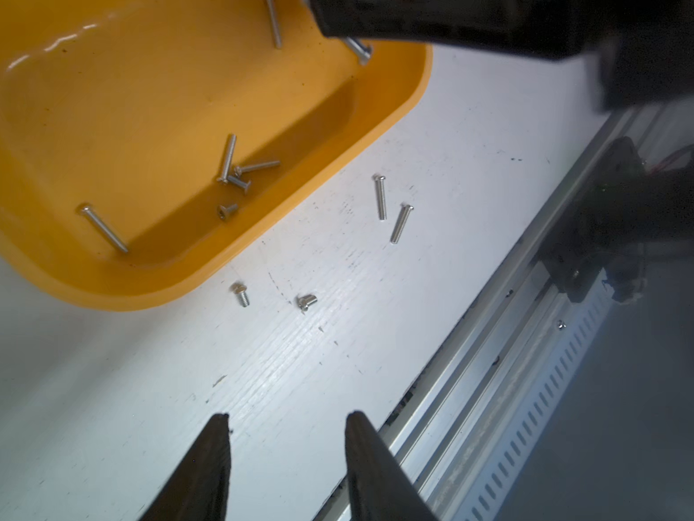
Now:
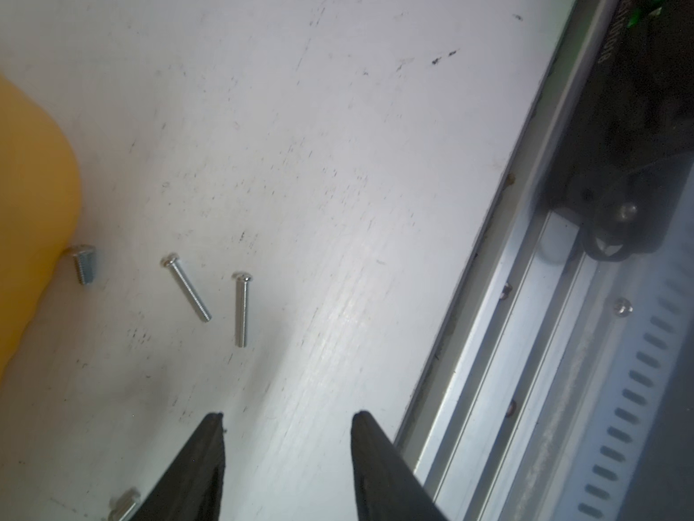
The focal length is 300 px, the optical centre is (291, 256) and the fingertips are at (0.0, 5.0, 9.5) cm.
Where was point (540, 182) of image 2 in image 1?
[538, 246]
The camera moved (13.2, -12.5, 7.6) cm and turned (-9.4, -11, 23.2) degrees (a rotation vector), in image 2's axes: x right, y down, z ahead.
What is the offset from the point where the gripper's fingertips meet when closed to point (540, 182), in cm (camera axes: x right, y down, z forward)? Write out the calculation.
Same point in image 1: (538, 246)
Lens distortion: small
With the camera's turn undone = (538, 246) rotated by (9.4, 11, -23.2) degrees = (627, 52)
Shift in y = 52 - 182 = -130 px
Pixels from centre = 52 - 256 = -204 px
Depth = (focal length * move down - pixels from centre * move ahead) / shift = (300 * (-12.5) - (-204) * 7.6) / (-130) = (-3750 - (-1550.4)) / (-130) = -2199.6 / (-130) = 16.9 cm
Right of the camera ~ 14.1 cm
Down from the camera ~ -3.9 cm
Offset = (right, down, depth) - fingertips = (14.1, -3.9, 16.9) - (0.0, 5.0, 9.5) = (14.1, -8.9, 7.4) cm
Would the fingertips close on that exact spot? no
